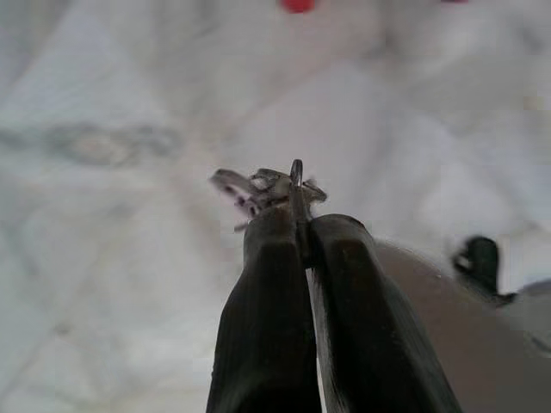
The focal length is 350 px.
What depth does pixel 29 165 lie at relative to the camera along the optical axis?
0.754 meters

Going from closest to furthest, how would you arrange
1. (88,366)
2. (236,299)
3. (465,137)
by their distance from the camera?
1. (236,299)
2. (465,137)
3. (88,366)

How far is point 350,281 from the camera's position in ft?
0.212

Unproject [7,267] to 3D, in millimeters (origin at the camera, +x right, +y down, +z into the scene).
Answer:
(-613, 136, 782)

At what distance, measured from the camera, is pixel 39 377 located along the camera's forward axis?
765 millimetres

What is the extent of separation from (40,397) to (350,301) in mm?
974

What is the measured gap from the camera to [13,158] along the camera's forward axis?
2.508 ft

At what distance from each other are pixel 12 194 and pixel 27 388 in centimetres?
43.0

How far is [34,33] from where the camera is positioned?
0.819 m

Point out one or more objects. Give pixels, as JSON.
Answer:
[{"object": "marble floor", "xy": [103, 257]}]

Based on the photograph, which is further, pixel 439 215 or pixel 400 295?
pixel 439 215

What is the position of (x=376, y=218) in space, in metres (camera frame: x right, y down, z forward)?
(0.176, 0.022, 0.633)

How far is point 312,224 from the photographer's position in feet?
0.292

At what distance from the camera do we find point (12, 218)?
0.775m

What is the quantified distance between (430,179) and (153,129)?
52.4 cm

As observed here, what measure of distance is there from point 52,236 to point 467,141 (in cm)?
85.4

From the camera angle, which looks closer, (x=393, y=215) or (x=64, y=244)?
(x=393, y=215)

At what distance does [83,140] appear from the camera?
71.2 cm
